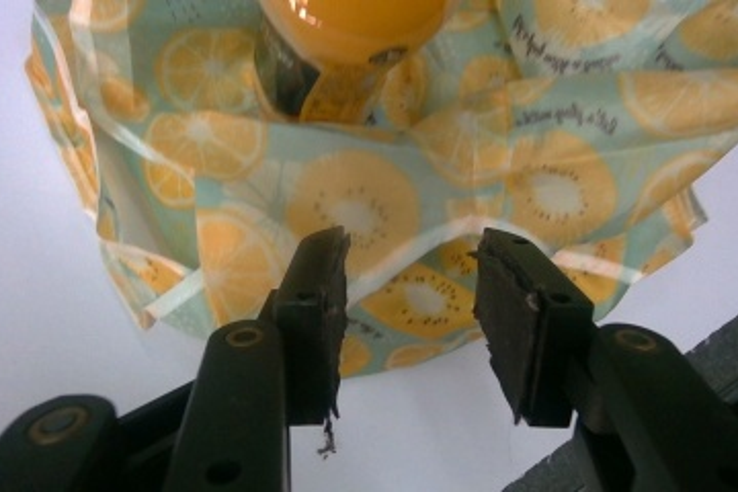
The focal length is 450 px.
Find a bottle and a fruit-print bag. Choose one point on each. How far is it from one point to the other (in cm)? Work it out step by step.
Bottle: at (335, 44), depth ≈ 11.2 cm
Fruit-print bag: at (566, 107), depth ≈ 16.8 cm
Offset in the image plane ≈ 8.3 cm
Depth offset = 16.8 - 11.2 = 5.6 cm
Total distance = √(offset in the image plane² + depth offset²) = √(8.3² + 5.6²) = 10.0 cm
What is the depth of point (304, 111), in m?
0.178
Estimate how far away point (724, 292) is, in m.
0.285
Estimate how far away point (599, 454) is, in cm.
6.8
